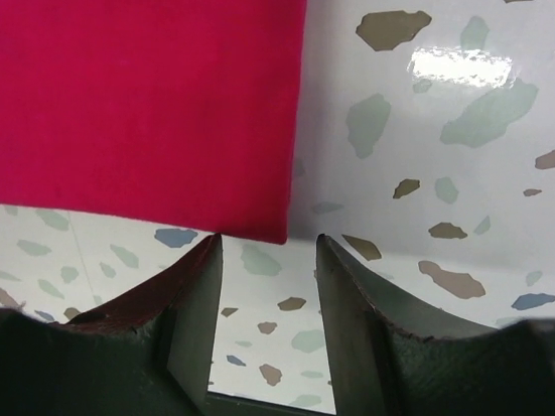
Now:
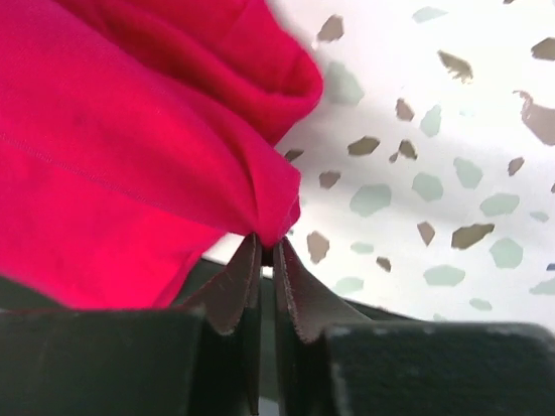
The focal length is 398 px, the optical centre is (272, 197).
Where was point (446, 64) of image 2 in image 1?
[352, 244]
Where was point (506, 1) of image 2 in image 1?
[395, 197]
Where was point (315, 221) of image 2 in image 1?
[263, 357]
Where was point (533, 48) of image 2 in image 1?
[430, 230]
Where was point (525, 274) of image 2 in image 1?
hidden
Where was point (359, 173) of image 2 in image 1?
[293, 323]
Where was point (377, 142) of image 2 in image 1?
[303, 301]
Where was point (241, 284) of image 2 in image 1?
on the gripper
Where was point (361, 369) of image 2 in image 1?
on the gripper
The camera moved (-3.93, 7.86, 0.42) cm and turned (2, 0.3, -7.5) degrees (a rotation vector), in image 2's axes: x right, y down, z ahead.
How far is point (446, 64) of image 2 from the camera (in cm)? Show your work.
Match in image 1: (352, 244)
Lens distortion: small
With the camera's turn undone = (352, 244) rotated by (-2, -0.3, 7.5) degrees = (342, 268)
Shift in y = 268 - 64 = 204 px
Pixels from centre = 268 - 197 = 71 px
Depth = (focal length × move down - pixels from centre × move ahead) / shift = (398 × 7.86 - 71 × 0.42) / 204 = (3128.28 - 29.82) / 204 = 3098.46 / 204 = 15.2 cm
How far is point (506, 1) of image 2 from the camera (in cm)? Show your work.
Match in image 1: (395, 197)
Lens distortion: small
With the camera's turn undone = (395, 197) rotated by (-2, -0.3, 7.5) degrees = (391, 227)
Shift in y = 227 - 1 = 226 px
Pixels from centre = 227 - 197 = 30 px
Depth = (focal length × move down - pixels from centre × move ahead) / shift = (398 × 7.86 - 30 × 0.42) / 226 = (3128.28 - 12.6) / 226 = 3115.68 / 226 = 13.8 cm
